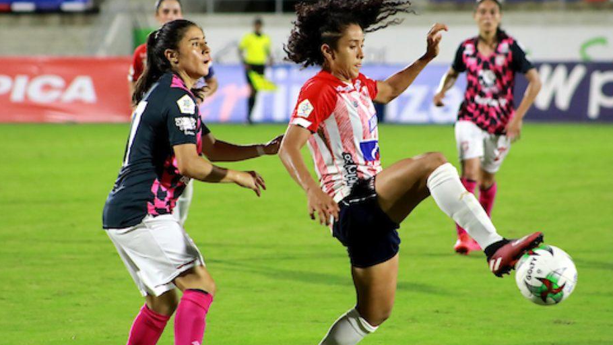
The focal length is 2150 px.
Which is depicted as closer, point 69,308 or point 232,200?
point 69,308

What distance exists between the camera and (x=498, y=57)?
19.9m

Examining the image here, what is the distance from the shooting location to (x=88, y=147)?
38115mm

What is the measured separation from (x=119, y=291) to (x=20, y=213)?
801 centimetres

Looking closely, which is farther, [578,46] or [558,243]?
[578,46]

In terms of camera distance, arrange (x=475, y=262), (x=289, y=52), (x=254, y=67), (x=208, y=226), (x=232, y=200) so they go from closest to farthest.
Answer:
1. (x=289, y=52)
2. (x=475, y=262)
3. (x=208, y=226)
4. (x=232, y=200)
5. (x=254, y=67)

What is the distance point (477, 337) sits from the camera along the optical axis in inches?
514

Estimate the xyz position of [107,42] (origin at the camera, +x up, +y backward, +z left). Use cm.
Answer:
(346, -5718, 528)

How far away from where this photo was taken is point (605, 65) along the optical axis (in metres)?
46.6

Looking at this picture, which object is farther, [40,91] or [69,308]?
[40,91]

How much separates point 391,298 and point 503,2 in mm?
46278

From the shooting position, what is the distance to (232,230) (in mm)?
21913

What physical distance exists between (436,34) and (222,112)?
122ft

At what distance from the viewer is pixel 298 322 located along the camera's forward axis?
13.9 metres

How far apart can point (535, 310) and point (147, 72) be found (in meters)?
4.93

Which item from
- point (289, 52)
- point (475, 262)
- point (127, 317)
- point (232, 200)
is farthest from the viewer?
point (232, 200)

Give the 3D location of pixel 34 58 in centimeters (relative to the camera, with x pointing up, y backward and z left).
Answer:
(255, -4846, 611)

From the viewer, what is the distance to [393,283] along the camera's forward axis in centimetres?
1055

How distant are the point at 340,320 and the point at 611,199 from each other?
1520 centimetres

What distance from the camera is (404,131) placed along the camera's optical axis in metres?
44.1

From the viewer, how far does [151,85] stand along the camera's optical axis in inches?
414

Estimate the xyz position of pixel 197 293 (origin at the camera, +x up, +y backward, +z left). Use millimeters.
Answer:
(-554, -9880, 502)

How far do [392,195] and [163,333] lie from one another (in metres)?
3.83
